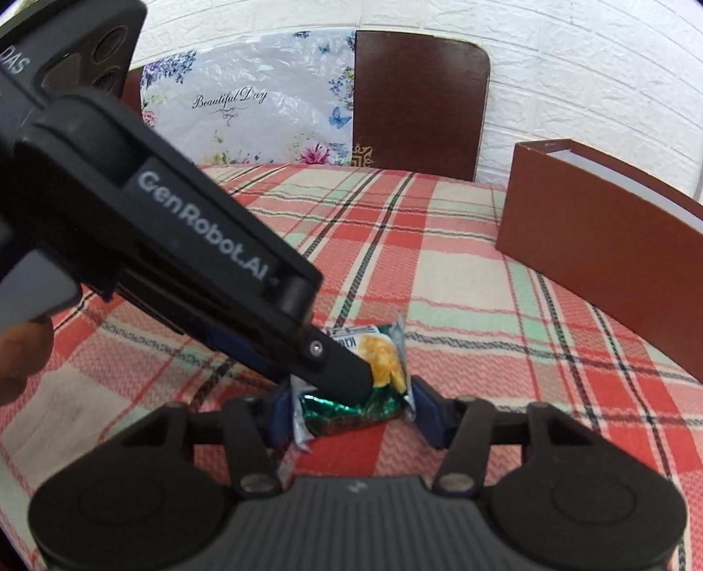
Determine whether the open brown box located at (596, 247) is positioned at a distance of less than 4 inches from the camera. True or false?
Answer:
false
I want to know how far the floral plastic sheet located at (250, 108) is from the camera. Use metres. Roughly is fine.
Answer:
0.52 metres
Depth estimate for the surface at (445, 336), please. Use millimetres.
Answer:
191 millimetres
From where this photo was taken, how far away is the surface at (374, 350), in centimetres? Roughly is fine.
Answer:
13 centimetres
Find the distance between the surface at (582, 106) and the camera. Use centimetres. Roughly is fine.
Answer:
39 centimetres
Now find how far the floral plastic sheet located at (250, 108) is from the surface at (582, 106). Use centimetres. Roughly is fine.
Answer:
56 centimetres
